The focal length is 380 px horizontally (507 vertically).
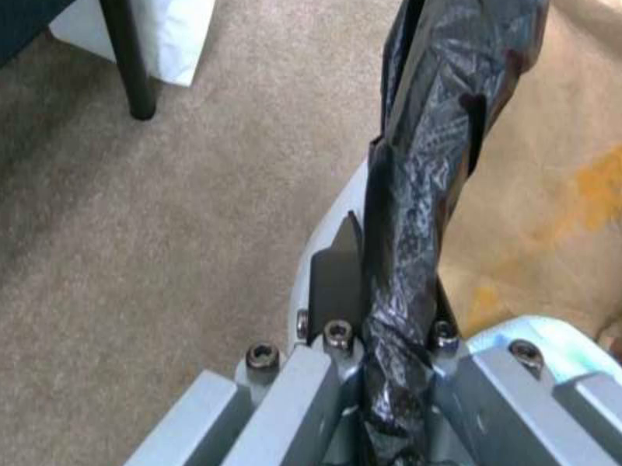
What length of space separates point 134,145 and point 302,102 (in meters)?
0.195

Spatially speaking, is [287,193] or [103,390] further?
[287,193]

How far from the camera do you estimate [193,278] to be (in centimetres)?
40.8

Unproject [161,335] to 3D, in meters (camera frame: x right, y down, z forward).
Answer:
(-0.150, 0.078, 0.389)

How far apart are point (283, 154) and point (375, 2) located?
229mm

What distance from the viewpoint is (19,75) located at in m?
0.400

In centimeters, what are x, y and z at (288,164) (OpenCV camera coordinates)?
(-2.7, -6.2, 46.0)

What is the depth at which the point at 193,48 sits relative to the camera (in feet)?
1.315

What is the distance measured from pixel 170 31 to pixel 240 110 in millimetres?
103

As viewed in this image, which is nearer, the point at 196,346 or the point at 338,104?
the point at 196,346

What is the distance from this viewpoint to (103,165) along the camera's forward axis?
15.94 inches

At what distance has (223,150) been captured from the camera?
44.2cm

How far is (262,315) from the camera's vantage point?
1.374 ft

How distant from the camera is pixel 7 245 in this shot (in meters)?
0.369

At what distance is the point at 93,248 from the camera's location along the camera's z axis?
0.388 metres

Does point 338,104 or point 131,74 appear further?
point 338,104

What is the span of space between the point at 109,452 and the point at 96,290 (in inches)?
4.57

